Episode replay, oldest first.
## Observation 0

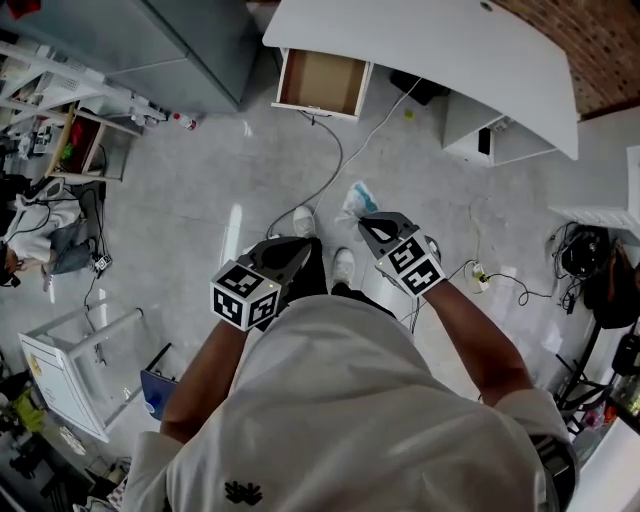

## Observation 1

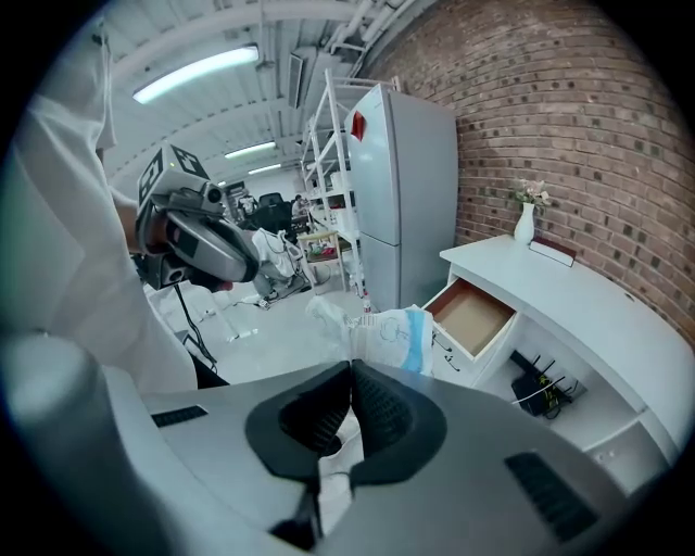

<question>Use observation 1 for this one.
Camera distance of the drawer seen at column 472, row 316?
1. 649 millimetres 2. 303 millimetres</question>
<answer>1.</answer>
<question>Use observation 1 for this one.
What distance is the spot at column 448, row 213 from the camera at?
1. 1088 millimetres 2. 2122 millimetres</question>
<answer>1.</answer>
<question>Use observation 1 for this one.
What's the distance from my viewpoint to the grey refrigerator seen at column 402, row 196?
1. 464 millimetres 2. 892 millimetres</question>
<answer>2.</answer>
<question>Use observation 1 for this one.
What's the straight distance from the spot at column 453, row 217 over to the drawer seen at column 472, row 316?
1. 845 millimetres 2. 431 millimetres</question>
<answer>1.</answer>
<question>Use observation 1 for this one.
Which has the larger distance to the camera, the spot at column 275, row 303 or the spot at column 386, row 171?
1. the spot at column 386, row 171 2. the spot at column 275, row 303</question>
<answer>2.</answer>
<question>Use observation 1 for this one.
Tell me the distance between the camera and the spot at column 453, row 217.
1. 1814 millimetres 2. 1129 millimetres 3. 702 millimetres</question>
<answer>2.</answer>
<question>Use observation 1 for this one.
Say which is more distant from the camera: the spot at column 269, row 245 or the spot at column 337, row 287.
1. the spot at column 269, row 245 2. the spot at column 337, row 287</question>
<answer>2.</answer>
